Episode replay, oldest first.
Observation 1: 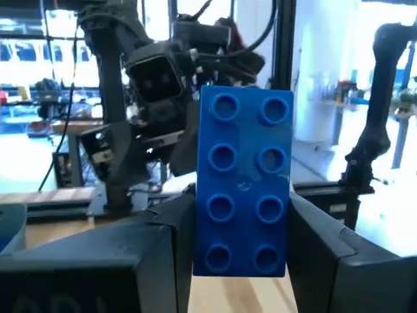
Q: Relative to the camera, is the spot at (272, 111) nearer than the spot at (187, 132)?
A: Yep.
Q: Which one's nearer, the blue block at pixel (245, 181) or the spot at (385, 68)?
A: The nearer one is the blue block at pixel (245, 181).
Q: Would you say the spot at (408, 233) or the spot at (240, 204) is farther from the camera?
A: That would be the spot at (408, 233).
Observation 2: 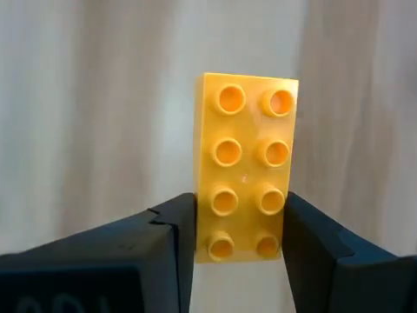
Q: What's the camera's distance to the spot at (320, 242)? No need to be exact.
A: 3 in.
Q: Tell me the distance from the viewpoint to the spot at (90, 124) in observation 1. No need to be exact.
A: That's 69 in.
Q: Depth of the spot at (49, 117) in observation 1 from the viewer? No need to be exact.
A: The depth is 146 in.
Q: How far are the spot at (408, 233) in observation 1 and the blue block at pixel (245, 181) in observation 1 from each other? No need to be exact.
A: Just about 106 in.
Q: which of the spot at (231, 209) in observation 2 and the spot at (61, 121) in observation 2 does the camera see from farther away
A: The more distant is the spot at (61, 121) in observation 2.
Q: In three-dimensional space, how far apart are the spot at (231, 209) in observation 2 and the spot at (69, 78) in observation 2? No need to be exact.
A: Straight line: 7 in.
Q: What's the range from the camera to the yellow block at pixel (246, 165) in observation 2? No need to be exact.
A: Depth: 4 in.
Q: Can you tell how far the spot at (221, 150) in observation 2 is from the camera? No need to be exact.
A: The camera is 3 in from the spot at (221, 150) in observation 2.
